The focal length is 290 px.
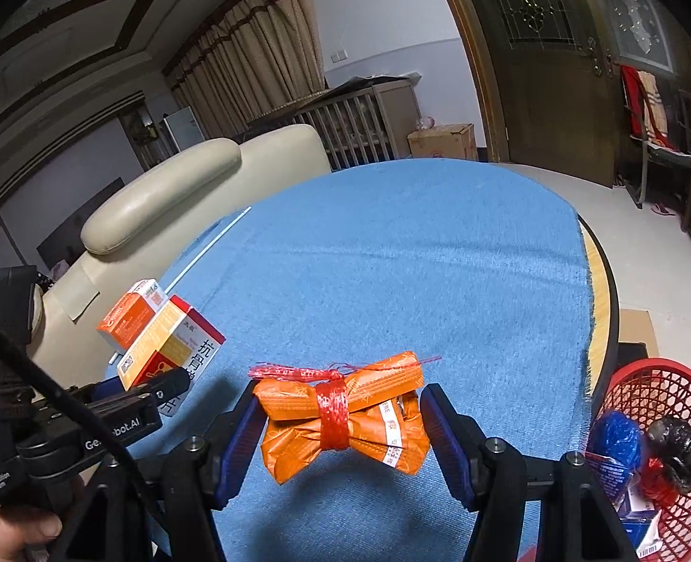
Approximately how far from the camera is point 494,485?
0.168ft

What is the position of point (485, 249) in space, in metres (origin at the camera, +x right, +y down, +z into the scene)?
(0.163, -0.039, 0.315)

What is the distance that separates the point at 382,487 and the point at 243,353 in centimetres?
21.0

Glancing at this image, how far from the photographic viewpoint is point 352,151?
2209 millimetres

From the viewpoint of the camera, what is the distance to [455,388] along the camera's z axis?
19.6 centimetres

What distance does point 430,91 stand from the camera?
208.8 cm

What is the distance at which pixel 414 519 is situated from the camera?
13.0cm

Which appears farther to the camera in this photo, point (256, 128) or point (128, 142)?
point (128, 142)

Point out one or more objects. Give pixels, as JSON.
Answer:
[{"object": "red basket", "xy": [681, 387]}, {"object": "blue bag", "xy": [619, 439]}]

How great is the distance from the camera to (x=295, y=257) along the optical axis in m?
0.443

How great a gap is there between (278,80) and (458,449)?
11.826 ft

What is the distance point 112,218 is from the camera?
0.536 meters

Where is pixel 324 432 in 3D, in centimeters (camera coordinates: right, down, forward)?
(-0.8, 5.6, 9.9)

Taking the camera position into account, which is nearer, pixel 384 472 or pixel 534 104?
pixel 384 472

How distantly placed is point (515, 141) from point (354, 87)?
1382mm

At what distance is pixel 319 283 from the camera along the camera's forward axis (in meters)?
0.363

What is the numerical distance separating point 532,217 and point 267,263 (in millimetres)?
403

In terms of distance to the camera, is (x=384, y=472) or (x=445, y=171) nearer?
(x=384, y=472)
